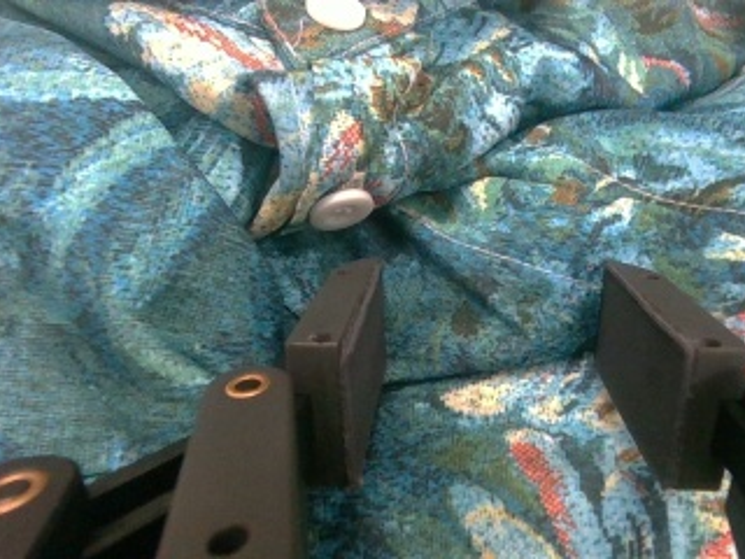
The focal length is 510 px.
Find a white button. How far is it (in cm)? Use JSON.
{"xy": [345, 206], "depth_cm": 9.0}
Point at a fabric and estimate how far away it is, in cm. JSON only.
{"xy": [648, 133], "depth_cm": 11.8}
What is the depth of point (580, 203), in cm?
10.0
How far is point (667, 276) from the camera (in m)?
0.102
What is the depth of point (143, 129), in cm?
7.6
